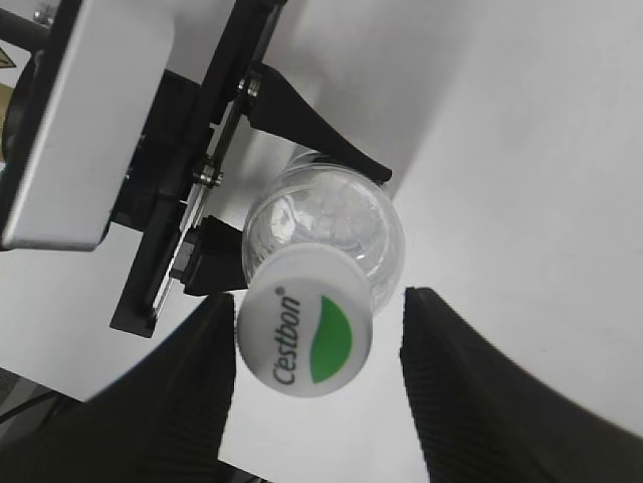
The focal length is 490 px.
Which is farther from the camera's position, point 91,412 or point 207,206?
point 207,206

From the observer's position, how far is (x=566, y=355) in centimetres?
29.1

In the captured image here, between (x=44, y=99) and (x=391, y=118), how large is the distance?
184mm

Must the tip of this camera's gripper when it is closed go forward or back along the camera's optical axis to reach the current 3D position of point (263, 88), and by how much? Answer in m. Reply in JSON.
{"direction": "forward", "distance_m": 0.072}

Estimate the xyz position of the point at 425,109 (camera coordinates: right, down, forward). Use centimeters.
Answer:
(5.4, -6.0, 26.2)

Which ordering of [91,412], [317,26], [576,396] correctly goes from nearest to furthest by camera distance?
[91,412]
[317,26]
[576,396]

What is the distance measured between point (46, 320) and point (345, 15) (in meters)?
0.256

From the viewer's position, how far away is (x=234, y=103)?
19.6 centimetres

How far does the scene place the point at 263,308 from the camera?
0.358ft

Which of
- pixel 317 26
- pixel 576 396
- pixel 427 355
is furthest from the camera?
pixel 576 396

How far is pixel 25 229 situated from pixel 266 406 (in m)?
0.229

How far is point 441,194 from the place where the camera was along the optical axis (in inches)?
10.74

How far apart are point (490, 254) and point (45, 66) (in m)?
0.235

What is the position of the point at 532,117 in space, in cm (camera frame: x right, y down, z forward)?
(10.9, -5.5, 25.9)

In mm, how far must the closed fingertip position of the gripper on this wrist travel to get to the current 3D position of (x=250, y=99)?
107

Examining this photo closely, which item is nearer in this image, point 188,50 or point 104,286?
point 188,50

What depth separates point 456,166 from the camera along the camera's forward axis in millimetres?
268

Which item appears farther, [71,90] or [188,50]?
[188,50]

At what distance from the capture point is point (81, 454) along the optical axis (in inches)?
2.40

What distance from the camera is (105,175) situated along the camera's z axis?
4.96 inches

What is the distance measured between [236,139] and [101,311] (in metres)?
0.139

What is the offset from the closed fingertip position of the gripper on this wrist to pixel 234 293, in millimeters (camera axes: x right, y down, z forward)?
(-52, 16, 173)

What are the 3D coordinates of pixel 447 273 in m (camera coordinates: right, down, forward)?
(0.071, 0.029, 0.284)

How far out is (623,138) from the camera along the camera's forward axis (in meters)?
0.258

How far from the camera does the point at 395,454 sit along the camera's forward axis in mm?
317

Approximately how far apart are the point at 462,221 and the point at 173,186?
16.5 cm

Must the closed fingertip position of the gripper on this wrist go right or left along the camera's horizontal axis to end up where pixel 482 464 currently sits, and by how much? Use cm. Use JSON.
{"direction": "right", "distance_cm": 2.3}
